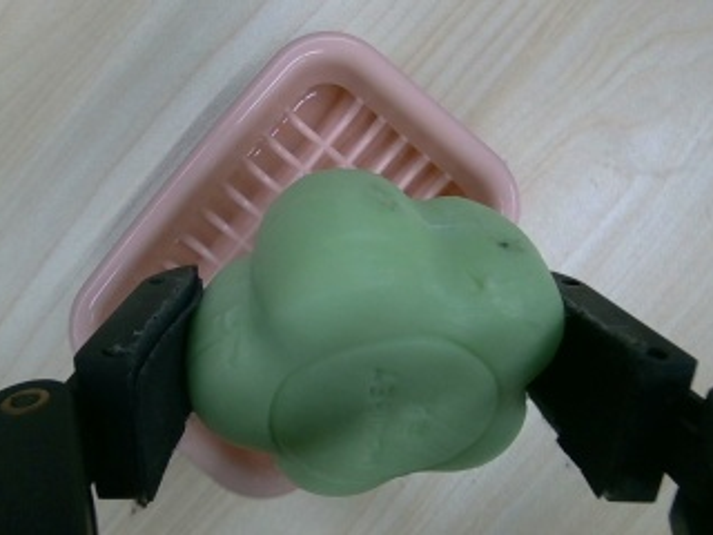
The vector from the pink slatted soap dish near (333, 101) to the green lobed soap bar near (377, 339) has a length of 4.0 in.
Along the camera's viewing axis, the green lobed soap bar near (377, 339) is 2.7 in out.
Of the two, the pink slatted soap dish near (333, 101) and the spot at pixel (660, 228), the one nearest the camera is the pink slatted soap dish near (333, 101).
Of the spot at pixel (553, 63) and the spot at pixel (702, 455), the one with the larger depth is the spot at pixel (553, 63).
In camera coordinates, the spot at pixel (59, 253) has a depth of 6.2 in.
